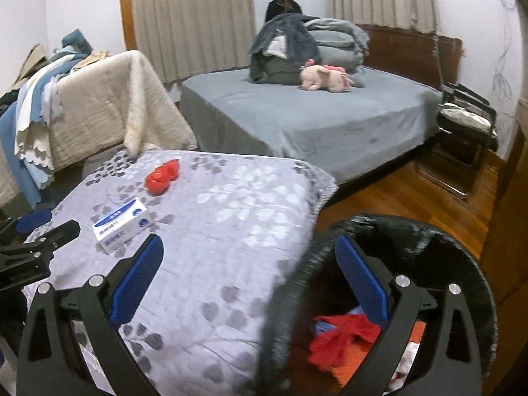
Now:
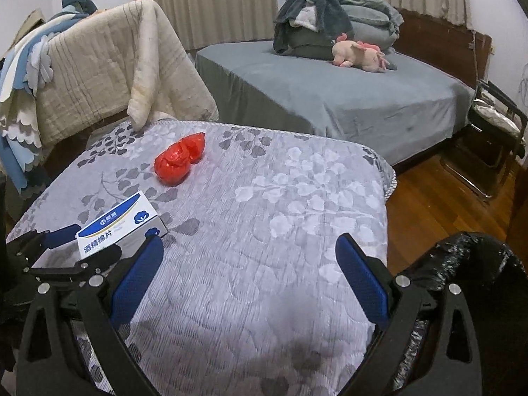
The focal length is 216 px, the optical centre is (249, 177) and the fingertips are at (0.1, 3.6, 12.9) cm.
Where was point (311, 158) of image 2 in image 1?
[252, 172]
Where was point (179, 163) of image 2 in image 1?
[161, 179]
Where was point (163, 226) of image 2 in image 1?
[151, 219]
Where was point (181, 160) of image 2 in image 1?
[163, 177]
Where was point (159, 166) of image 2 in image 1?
[148, 182]
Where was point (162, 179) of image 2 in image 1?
[150, 191]
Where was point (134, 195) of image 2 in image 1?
[132, 201]
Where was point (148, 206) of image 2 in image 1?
[142, 206]
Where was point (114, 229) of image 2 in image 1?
[119, 220]
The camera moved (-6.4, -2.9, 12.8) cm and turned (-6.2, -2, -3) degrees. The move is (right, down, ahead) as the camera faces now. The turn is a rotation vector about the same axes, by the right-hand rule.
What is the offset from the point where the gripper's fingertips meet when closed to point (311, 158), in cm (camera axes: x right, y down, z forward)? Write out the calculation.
Same point in image 1: (252, 172)
Lens distortion: small
With the camera's turn undone = (252, 172) rotated by (6.2, 2, 3) degrees = (260, 149)
Parallax in x = 260 − 311 = -51 px
Pixels from centre = 260 − 249 = 11 px
Depth = (focal length × move right − pixels from centre × move ahead) ÷ parallax = (216 × (-6.4) − 11 × 12.8) ÷ (-51) = (-1382.4 − 140.8) ÷ (-51) = -1523.2 ÷ (-51) = 29.9 cm
Right of the camera ≈ 8.8 cm
Down from the camera ≈ -2.7 cm
Offset = (right, down, depth) − fingertips = (8.8, -2.7, 29.9) − (0.1, 3.6, 12.9) = (8.7, -6.3, 17.0) cm
Between the fingers? no
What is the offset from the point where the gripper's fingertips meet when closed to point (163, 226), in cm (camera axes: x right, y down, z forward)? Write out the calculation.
Same point in image 1: (151, 219)
Lens distortion: small
With the camera's turn undone = (151, 219) rotated by (6.2, 2, 3) degrees = (160, 190)
Parallax in y = 190 − 226 = -36 px
Pixels from centre = 190 − 177 = 13 px
Depth = (focal length × move down − pixels from centre × move ahead) ÷ parallax = (216 × (-2.9) − 13 × 12.8) ÷ (-36) = (-626.4 − 166.4) ÷ (-36) = -792.8 ÷ (-36) = 22.0 cm
Right of the camera ≈ -9.5 cm
Down from the camera ≈ 5.4 cm
Offset = (right, down, depth) − fingertips = (-9.5, 5.4, 22.0) − (0.1, 3.6, 12.9) = (-9.6, 1.8, 9.1) cm
Between the fingers? no
